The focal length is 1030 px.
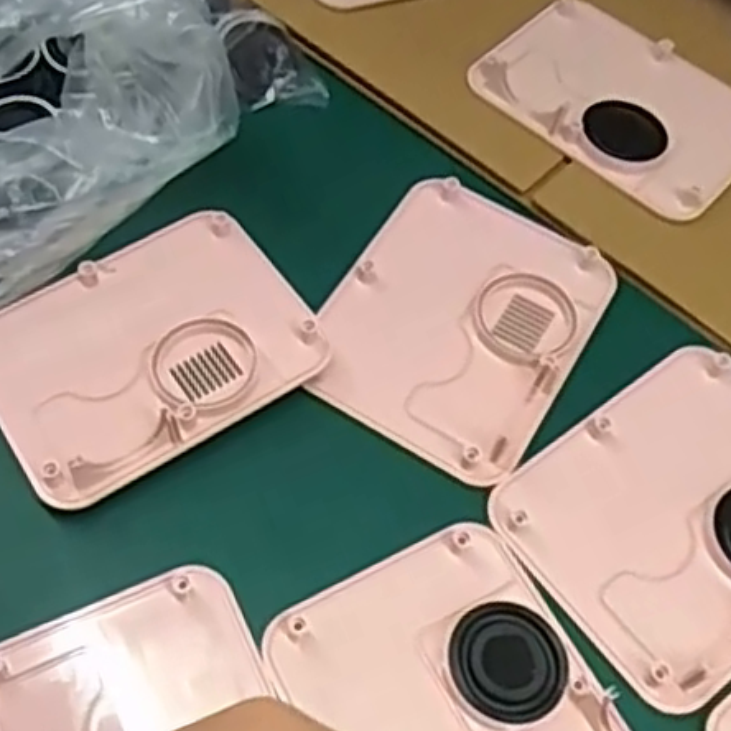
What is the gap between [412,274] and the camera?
440 mm

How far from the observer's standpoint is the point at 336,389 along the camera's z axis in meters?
0.403

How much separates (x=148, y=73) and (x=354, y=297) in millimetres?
135

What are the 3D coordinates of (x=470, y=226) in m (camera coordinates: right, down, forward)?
(0.045, -0.062, 0.458)

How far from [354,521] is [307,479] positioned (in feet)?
0.075

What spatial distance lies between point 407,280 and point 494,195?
0.063 m

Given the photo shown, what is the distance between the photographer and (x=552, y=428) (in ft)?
1.346

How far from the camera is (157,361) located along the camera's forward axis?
39.9 cm

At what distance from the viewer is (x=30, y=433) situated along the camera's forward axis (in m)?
0.376

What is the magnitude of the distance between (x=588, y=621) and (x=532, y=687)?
34 mm

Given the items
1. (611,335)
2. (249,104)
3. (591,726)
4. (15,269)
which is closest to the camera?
(591,726)

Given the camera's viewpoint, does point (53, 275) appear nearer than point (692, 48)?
Yes

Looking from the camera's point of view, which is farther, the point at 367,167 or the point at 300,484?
the point at 367,167

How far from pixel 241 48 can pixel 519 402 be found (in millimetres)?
212

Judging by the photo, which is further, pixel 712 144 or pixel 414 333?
pixel 712 144

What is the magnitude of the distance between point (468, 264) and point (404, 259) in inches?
1.09

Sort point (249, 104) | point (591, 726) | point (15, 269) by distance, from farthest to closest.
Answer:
point (249, 104), point (15, 269), point (591, 726)

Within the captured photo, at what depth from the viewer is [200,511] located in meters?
0.378

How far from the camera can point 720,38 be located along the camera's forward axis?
533 millimetres

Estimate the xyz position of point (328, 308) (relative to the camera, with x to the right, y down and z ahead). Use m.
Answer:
(-0.016, -0.024, 0.426)

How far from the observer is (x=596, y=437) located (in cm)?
41.1

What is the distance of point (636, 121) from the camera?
0.484 m

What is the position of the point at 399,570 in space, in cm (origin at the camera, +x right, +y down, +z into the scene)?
(1.1, 7.2, 37.5)
